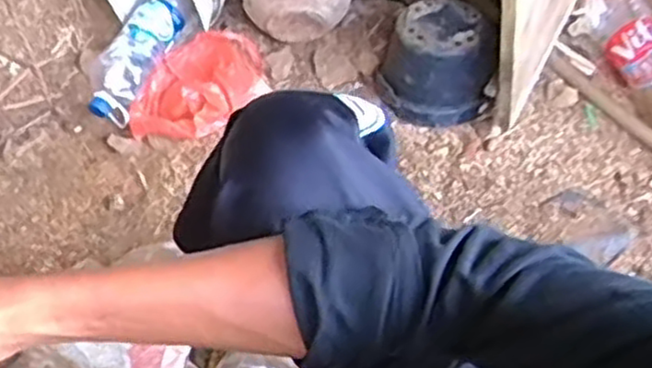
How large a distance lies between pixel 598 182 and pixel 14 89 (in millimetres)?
954

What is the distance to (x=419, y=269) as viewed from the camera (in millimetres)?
395

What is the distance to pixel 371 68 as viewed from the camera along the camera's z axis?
1.204 meters

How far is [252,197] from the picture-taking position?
46.9 cm

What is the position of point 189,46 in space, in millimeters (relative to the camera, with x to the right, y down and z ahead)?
(-227, -228, 1211)

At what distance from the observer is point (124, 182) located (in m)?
1.108

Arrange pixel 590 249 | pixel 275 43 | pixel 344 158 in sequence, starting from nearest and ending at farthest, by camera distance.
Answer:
1. pixel 344 158
2. pixel 590 249
3. pixel 275 43

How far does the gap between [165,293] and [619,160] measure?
882 mm

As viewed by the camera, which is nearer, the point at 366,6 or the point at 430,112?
the point at 430,112

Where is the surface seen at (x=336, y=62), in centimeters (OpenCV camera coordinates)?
(1.7, -20.1, 121.9)

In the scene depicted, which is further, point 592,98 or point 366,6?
point 366,6

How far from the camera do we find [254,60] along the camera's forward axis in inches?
48.20

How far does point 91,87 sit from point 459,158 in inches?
24.38

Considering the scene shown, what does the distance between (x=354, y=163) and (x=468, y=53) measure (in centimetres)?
65.5

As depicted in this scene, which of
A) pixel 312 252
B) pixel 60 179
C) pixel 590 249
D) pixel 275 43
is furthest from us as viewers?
pixel 275 43

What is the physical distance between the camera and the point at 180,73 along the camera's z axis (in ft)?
3.958

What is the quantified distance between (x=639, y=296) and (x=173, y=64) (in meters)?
0.990

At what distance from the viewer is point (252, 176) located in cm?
46.9

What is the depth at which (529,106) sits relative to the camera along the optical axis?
1184mm

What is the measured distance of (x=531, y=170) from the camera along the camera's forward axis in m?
1.088

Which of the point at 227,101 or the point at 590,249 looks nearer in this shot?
the point at 590,249

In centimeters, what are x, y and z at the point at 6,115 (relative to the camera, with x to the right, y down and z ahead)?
(-53.3, -11.4, 120.2)

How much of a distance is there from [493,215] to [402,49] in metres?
0.287
